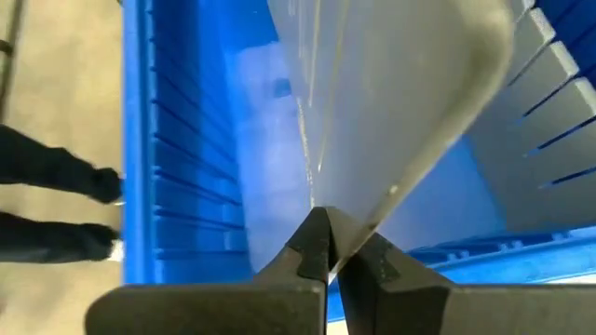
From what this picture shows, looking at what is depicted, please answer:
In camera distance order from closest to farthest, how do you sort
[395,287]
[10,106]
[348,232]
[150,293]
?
[150,293], [395,287], [348,232], [10,106]

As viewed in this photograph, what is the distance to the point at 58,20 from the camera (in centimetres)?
156.5

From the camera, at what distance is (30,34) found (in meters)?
1.564

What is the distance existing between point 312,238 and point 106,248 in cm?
126.0

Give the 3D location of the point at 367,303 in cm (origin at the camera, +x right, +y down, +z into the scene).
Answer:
(1.4, 2.9, 6.4)

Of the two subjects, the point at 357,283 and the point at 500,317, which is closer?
the point at 500,317

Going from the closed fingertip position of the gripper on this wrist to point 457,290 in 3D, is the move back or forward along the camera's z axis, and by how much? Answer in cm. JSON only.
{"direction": "back", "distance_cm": 7.5}

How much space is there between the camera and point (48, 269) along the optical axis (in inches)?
46.86

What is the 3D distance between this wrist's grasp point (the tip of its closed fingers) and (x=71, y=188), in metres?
1.153

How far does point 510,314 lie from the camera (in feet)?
0.115

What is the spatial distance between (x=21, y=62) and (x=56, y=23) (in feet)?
0.870

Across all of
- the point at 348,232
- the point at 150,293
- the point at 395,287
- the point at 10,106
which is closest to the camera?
the point at 150,293

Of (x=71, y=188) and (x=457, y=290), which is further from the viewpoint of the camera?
(x=71, y=188)

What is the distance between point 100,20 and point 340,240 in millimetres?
1944

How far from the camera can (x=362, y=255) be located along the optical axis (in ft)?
0.230

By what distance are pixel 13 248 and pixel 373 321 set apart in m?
1.120

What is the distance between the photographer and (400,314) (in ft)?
0.159

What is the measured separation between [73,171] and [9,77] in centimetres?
103.7

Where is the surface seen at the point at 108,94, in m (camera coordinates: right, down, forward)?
(-0.913, -0.342, 1.391)

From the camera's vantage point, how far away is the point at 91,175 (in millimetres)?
1029

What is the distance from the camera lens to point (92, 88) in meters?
1.411

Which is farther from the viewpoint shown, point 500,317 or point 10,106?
point 10,106

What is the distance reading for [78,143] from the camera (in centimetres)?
133.8

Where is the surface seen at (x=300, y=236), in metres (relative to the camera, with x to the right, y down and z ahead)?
(-0.001, 0.018, 0.080)

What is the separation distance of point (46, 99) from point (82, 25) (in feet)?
1.401

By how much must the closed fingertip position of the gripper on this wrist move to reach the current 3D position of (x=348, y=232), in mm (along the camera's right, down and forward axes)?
(2, -1, -27)
